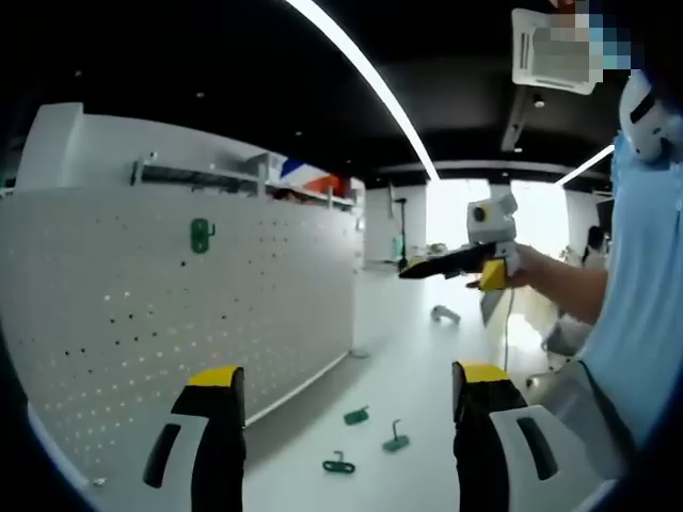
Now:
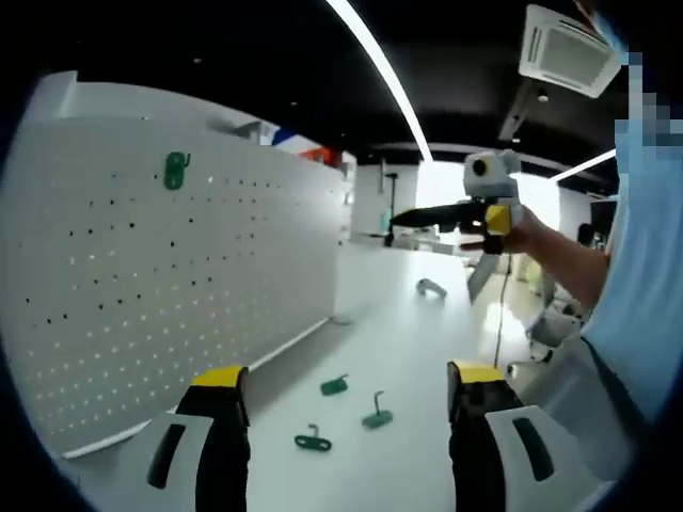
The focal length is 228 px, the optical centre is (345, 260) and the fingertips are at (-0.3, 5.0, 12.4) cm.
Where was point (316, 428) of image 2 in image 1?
[341, 454]
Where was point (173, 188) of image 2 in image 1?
[199, 251]
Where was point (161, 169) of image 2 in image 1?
[187, 235]
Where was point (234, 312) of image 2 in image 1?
[253, 350]
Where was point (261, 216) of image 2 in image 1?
[281, 266]
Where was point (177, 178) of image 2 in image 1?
[203, 244]
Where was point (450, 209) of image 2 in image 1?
[455, 257]
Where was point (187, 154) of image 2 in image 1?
[211, 223]
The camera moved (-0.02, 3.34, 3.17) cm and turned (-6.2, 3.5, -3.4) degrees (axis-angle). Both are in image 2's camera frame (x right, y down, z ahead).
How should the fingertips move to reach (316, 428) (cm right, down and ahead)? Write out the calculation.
Same point in image 1: (341, 454)
Lens distortion: too large to triangulate
Estimated depth ≈ 23.6 cm
Right of the camera ≈ -3.7 cm
Down from the camera ≈ 21.9 cm
From the fingertips = (right, down, depth) - fingertips = (-3.7, 21.9, 23.6) - (-0.3, 5.0, 12.4) = (-3.4, 16.9, 11.2) cm
Between the fingers? no
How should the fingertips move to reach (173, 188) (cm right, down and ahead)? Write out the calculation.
Same point in image 1: (199, 251)
Lens distortion: too large to triangulate
Estimated depth ≈ 19.1 cm
Right of the camera ≈ -19.2 cm
Down from the camera ≈ -8.1 cm
From the fingertips = (right, down, depth) - fingertips = (-19.2, -8.1, 19.1) - (-0.3, 5.0, 12.4) = (-18.9, -13.1, 6.7) cm
Between the fingers? no
